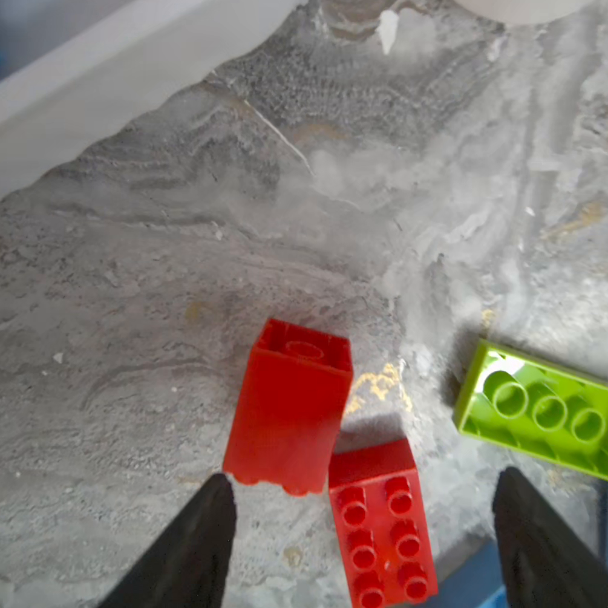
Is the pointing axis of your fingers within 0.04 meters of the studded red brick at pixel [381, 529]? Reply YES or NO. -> NO
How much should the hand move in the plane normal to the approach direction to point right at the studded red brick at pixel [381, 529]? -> 6 millimeters to the right, 57 millimeters down
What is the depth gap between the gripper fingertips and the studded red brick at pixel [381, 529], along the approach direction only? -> 26 millimeters
